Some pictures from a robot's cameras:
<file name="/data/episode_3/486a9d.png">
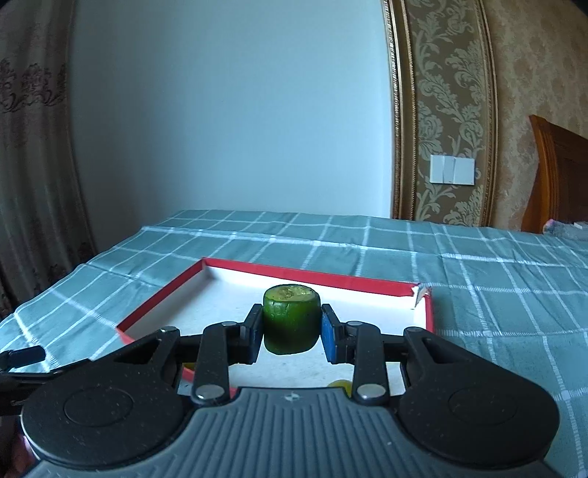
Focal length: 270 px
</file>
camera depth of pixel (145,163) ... 895 mm
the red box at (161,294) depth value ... 334 mm
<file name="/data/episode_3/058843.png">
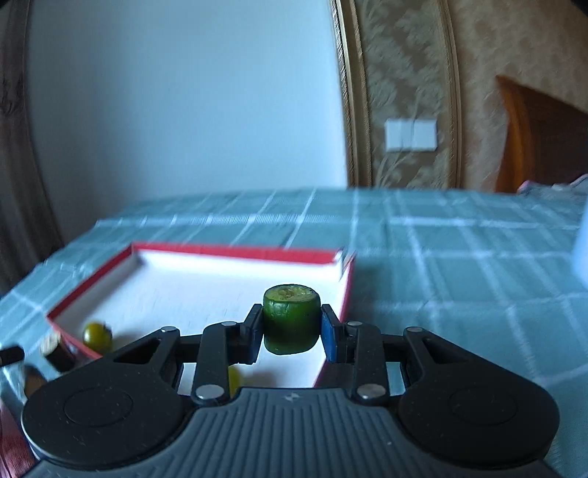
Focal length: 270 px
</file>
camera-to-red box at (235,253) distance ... 330 mm
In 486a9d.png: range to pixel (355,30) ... 672 mm
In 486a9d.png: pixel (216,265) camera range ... 412 mm
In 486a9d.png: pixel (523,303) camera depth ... 293 mm
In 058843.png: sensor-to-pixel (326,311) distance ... 121 mm
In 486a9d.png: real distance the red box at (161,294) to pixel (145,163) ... 774 mm
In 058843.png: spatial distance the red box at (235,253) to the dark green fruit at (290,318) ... 224 mm
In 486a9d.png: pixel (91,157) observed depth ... 876 mm
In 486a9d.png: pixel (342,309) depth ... 332 mm
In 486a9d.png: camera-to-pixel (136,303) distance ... 369 mm
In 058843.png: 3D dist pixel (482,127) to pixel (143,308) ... 1136 mm
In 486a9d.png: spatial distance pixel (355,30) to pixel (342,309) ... 863 mm
